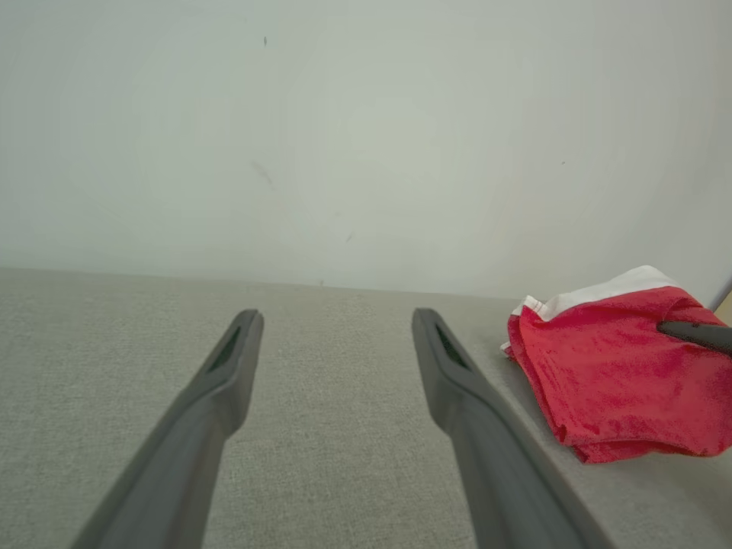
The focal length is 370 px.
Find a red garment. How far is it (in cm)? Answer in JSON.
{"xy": [640, 393], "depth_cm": 27.2}
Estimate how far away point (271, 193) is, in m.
0.57
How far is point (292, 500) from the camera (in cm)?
19.1
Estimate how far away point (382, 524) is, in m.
0.19
